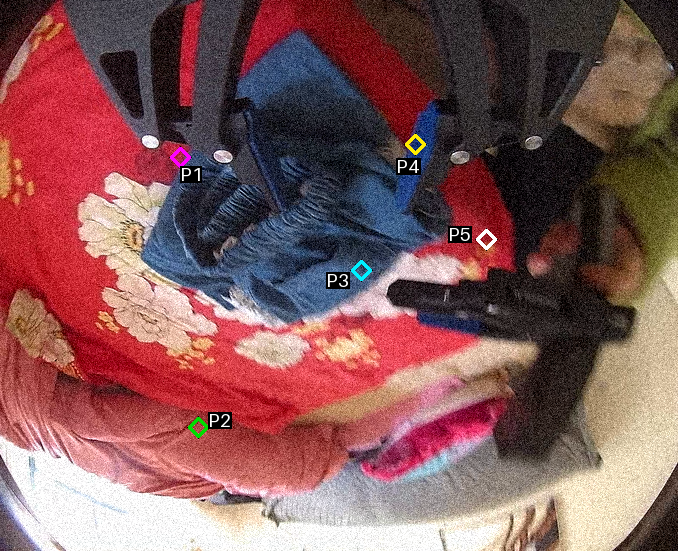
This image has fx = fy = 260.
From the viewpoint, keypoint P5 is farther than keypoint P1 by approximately 11.9 centimeters.
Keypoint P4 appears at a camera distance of 8.5 centimeters.
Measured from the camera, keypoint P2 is 44.2 centimeters away.
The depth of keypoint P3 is 18.7 centimeters.
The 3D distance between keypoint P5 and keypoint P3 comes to 17.8 centimeters.
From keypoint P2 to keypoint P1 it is 56.0 centimeters.
